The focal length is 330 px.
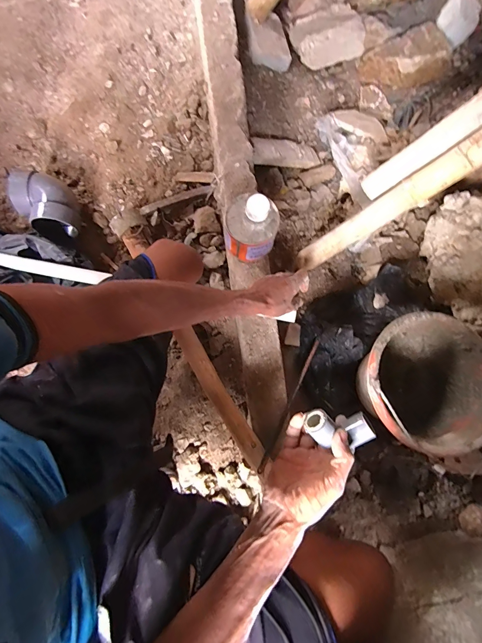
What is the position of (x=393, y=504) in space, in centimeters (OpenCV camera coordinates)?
(31.1, 37.3, 66.7)

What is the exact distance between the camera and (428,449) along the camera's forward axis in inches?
21.22

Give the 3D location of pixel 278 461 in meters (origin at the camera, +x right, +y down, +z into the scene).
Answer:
(0.052, 0.190, 0.444)

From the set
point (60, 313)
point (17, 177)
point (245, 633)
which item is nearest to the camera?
point (60, 313)

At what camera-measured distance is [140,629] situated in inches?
13.38

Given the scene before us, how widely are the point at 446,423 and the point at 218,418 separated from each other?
1.456ft

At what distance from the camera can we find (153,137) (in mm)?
806

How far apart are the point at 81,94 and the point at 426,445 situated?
1.095m

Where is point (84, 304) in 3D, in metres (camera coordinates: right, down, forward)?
(-0.152, -0.017, 0.317)

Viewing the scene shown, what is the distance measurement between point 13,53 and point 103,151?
390 millimetres

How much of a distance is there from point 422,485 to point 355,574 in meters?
0.364

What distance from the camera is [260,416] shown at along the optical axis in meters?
0.624

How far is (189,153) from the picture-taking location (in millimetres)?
804

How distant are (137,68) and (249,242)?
25.45 inches

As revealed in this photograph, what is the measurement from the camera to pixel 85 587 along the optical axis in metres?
0.347

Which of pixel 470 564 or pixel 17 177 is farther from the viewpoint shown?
pixel 17 177

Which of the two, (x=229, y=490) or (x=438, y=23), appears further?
(x=438, y=23)

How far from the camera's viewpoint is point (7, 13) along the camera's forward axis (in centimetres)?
86.7

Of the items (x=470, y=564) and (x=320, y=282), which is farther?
(x=320, y=282)

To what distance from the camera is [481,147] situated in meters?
0.461

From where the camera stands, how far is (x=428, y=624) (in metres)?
0.424

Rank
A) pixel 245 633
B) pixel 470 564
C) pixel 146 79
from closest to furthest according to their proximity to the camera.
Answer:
1. pixel 245 633
2. pixel 470 564
3. pixel 146 79

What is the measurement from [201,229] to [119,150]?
0.964ft
